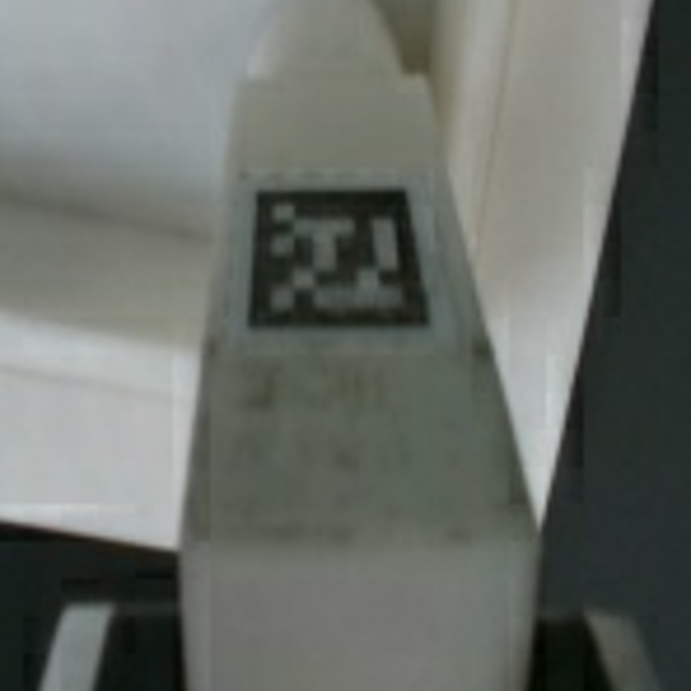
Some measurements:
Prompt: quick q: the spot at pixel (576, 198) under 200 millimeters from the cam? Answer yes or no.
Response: yes

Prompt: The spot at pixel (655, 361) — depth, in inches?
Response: That's 6.8 inches.

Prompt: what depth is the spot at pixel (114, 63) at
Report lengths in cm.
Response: I'd estimate 14.5 centimeters.

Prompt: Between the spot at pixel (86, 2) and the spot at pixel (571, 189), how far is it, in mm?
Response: 93 millimeters

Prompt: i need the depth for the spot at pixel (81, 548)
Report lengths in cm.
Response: I'd estimate 18.3 centimeters.

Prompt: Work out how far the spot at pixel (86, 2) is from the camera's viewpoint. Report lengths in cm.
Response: Approximately 14.1 centimeters.

